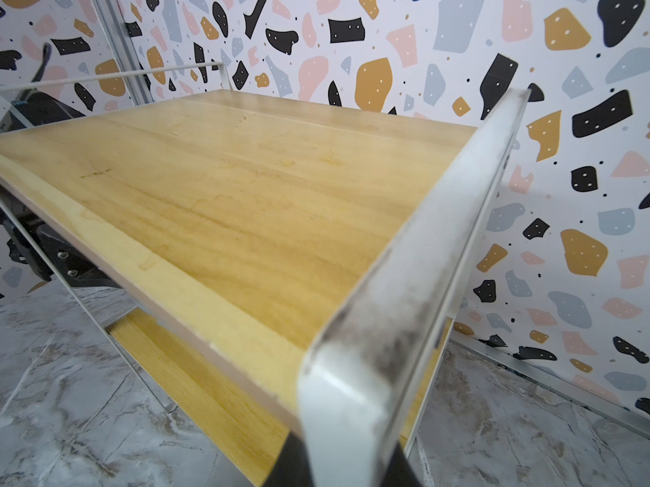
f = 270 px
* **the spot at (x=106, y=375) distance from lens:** 42.8cm.
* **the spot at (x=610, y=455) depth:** 30.5cm.
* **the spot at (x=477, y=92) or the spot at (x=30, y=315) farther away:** The spot at (x=30, y=315).
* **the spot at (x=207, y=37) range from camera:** 48.4cm.
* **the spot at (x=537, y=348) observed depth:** 39.6cm.
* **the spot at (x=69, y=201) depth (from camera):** 11.9cm.
